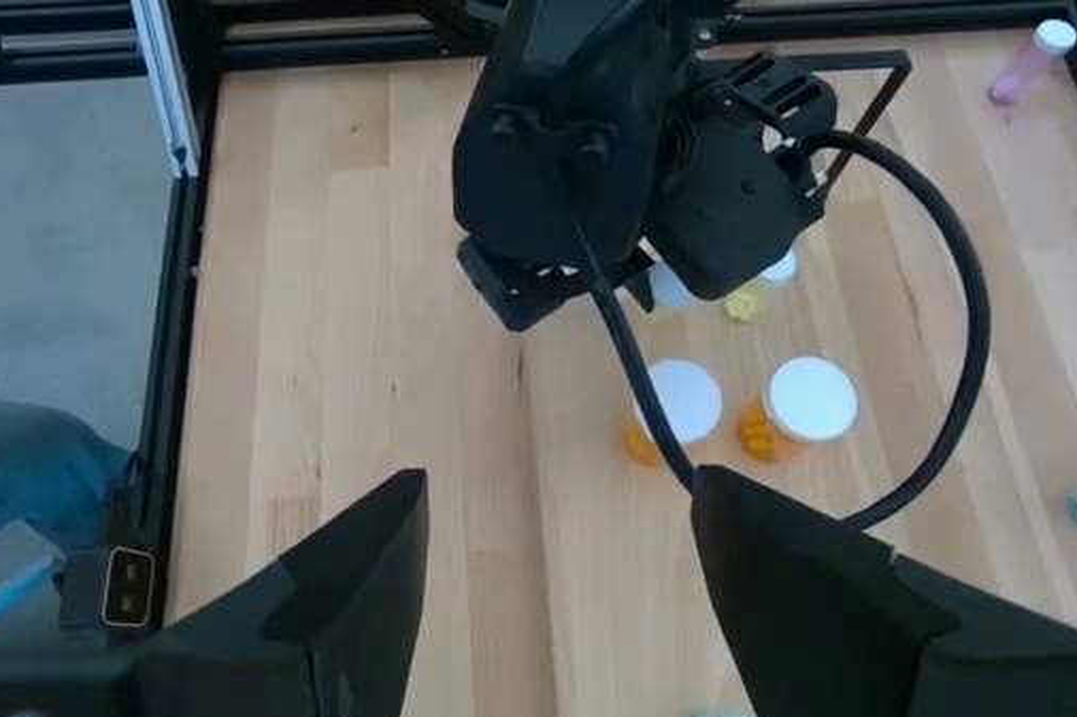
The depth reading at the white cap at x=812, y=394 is 35.5 cm.
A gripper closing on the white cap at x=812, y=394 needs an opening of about 4.4 cm.
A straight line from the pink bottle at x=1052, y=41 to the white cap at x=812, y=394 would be 38.7 cm long.
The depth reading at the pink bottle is 50.3 cm.
